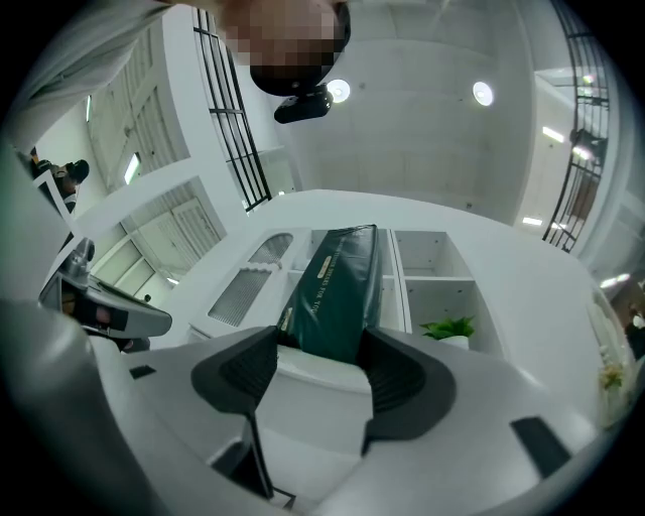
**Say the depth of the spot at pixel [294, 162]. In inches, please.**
The spot at pixel [294, 162] sits 133.8in from the camera.

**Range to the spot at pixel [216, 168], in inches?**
From the lens, the spot at pixel [216, 168] is about 57.4in away.

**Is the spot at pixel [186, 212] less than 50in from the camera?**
no

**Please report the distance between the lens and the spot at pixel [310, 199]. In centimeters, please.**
The distance between the lens and the spot at pixel [310, 199] is 213.5cm.

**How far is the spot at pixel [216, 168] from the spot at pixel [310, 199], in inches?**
The distance from the spot at pixel [216, 168] to the spot at pixel [310, 199] is 51.9in.

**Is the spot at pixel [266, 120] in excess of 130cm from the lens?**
yes

